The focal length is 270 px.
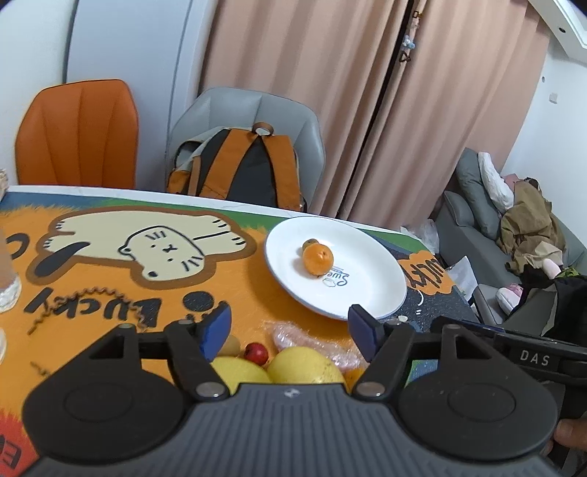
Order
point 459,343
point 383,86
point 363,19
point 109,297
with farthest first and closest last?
point 383,86 > point 363,19 > point 109,297 > point 459,343

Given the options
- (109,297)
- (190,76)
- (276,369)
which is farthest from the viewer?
(190,76)

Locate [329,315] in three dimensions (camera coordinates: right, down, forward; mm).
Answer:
(42, 77, 288)

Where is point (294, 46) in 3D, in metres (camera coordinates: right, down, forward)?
(0.019, -1.027, 1.144)

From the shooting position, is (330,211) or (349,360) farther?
(330,211)

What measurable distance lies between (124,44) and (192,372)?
1098 millimetres

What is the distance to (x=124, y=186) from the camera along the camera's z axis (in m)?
0.836

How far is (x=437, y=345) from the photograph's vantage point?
3.33 inches

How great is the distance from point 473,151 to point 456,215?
594mm

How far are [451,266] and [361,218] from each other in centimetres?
72.6

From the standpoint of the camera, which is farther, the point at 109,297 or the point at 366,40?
the point at 366,40

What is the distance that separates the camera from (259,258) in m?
0.389

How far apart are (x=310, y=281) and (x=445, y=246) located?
183.7 centimetres

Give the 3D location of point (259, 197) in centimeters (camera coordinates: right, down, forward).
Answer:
(-7.9, -11.9, 68.4)

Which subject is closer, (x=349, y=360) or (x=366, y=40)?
(x=349, y=360)

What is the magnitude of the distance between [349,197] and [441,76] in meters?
1.042

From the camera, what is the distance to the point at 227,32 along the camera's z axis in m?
1.039

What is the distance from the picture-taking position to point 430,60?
1.203 metres

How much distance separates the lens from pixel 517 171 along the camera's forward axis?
6.033 ft

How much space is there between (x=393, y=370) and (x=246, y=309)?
10.25 inches

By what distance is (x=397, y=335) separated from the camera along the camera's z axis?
88 millimetres

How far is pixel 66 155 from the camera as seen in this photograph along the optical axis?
0.678 meters

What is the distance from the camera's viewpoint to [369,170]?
164.9 centimetres
